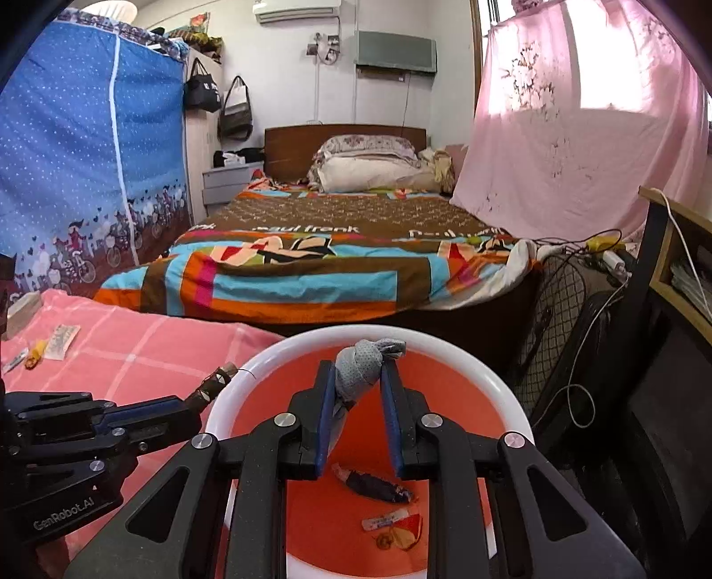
which one is more distant the pink checked cloth located at 134,348 or the grey rag located at 363,368 the pink checked cloth
For this image, determine the depth of the surface at 201,347. [centimetres] about 25.6 cm
Quick one: depth of the surface at 559,156? [centimetres] about 72.3 cm
What depth would a depth sensor at the camera report for the surface at 151,372? [centimetres] about 19.8 cm
Estimate depth: the surface at 488,104. [centimetres] about 109.4 cm
Kindly provide the distance between the pink checked cloth located at 134,348 and the grey rag located at 363,368. [centimetres] about 25.8 cm
Out of the surface at 396,224 and the surface at 297,121, which is closer in? the surface at 396,224
If I'm looking through this camera, how far away is the surface at 240,180? [centimetres] about 183.9 cm
